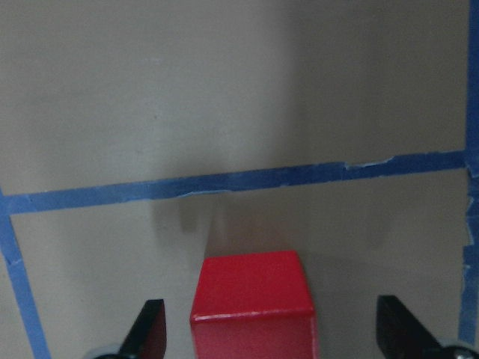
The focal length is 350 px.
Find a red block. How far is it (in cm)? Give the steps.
Location: (253, 310)
Edge pixels: (193, 304), (312, 304)
Size in the image = 312 - 193 = 119 px
True size ≈ 5.0 cm
Depth = focal length · true size / size in the image = 350 · 5.0 / 119 = 14.7 cm
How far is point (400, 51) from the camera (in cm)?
15.5
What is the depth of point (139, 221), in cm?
17.7
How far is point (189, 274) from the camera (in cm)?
18.5
